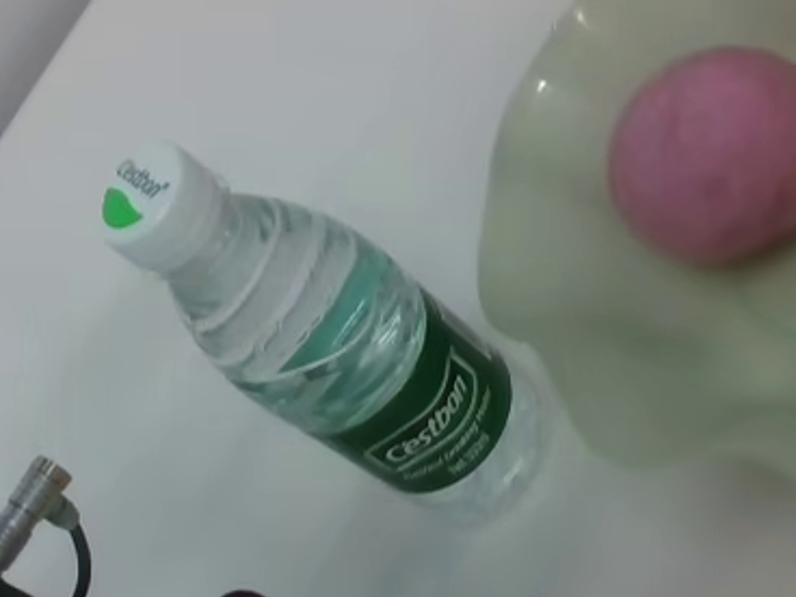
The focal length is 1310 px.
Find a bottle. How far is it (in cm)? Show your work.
Position in the image: (332, 360)
Edges: (261, 407), (377, 248)
Size in pixels = √((377 − 261)² + (407 − 248)²) = 197 px
Physical size ≈ 5.8 cm
Distance = focal length × physical size ÷ size in pixels = 1310 × 5.8 ÷ 197 = 38.6 cm
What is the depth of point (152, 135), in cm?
66.7
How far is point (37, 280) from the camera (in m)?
0.678
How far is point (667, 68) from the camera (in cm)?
40.3
